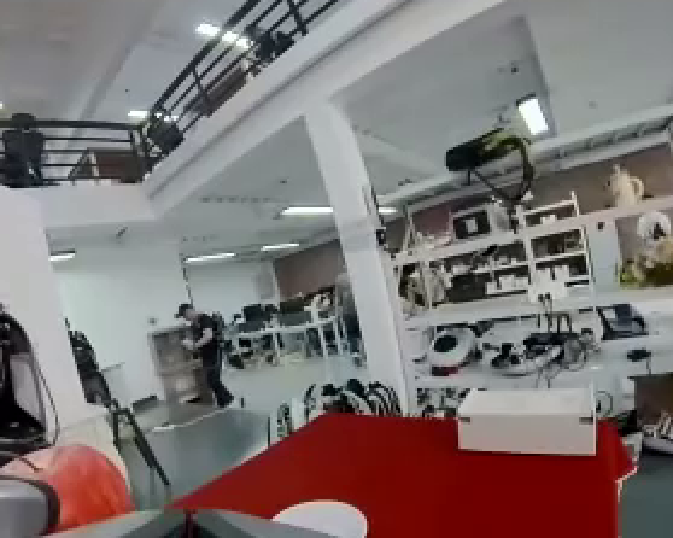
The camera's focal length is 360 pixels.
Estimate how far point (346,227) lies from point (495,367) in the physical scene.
4.3 feet.
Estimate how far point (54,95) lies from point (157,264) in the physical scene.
13.1 feet.
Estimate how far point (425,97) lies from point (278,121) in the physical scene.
5.2 feet.
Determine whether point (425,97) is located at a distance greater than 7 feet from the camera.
Yep.
